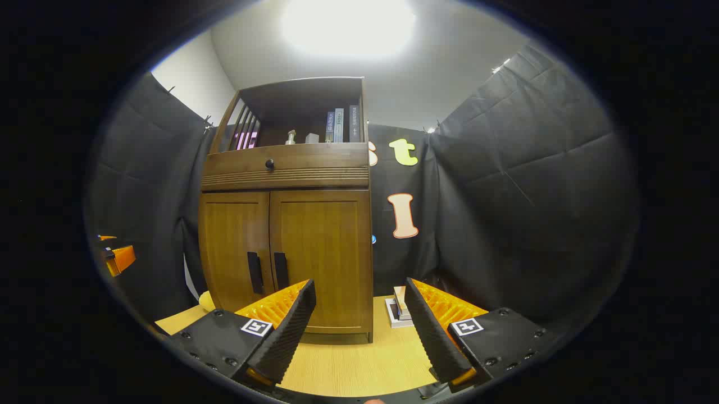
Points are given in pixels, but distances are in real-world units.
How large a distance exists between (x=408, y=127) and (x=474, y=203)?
40.73 inches

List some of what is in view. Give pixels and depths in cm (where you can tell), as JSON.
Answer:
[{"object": "brown wooden double-door shoe cabinet", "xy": [286, 258], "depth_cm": 44.1}, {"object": "tan floor", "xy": [359, 359]}]

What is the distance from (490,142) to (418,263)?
0.93m

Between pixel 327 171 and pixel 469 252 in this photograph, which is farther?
pixel 469 252

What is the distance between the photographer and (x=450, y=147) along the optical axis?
1.02 metres

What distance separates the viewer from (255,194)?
0.45 meters

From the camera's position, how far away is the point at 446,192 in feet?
3.52

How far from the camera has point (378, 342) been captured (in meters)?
0.47

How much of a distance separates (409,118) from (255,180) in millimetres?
1521

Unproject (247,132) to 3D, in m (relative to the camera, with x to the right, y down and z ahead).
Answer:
(-0.590, -0.442, 0.735)

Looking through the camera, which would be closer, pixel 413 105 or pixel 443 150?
pixel 443 150

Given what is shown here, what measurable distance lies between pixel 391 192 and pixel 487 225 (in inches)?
25.15

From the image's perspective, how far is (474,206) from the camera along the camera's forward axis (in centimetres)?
80.9

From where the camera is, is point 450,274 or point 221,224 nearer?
point 221,224

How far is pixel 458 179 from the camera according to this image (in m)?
0.95

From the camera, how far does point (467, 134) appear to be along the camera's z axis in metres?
0.84

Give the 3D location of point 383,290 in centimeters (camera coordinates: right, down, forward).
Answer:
(15.0, 61.7, 103.7)

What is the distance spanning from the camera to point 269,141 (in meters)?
0.86
